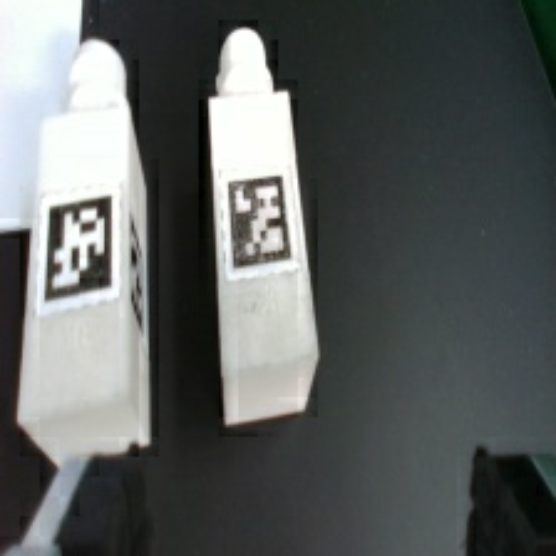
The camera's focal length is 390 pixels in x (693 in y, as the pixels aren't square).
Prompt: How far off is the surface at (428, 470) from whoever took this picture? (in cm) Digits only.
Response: 14.5

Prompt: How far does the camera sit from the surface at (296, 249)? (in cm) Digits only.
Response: 12.9

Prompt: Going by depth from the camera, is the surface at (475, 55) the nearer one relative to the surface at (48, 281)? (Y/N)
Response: N

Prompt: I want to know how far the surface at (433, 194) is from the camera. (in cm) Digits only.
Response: 18.1

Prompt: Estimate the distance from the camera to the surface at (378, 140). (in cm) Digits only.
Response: 18.7

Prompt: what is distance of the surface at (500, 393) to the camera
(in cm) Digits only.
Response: 15.6

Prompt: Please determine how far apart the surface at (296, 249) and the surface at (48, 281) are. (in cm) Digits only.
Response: 7.5

